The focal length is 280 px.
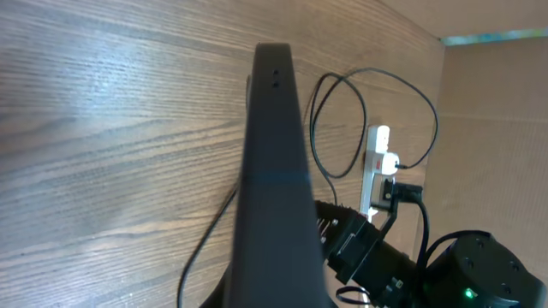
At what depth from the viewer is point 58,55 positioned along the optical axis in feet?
0.797

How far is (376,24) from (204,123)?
44.2cm

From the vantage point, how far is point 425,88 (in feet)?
2.636

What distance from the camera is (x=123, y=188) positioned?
0.297 metres

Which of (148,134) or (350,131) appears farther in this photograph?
(350,131)

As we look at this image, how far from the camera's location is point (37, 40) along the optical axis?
0.233 meters

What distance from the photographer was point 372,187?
62.4 centimetres

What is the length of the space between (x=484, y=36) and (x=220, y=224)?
0.876 m

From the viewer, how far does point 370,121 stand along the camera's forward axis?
0.624m

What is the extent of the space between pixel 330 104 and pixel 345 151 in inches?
4.33

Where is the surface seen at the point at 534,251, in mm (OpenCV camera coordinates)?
(687, 258, 730)

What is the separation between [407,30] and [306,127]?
417mm

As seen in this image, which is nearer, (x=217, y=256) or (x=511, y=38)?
(x=217, y=256)

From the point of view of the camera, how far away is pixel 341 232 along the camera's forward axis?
0.271 m

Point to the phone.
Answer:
(274, 171)

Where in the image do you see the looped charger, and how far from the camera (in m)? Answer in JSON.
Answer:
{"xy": [343, 128], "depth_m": 0.558}

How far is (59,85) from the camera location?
9.72 inches

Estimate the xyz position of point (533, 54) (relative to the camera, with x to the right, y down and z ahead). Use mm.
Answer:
(672, -260, 716)

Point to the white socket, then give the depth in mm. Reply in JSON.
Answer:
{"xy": [375, 171], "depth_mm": 603}

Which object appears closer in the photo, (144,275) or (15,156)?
(15,156)
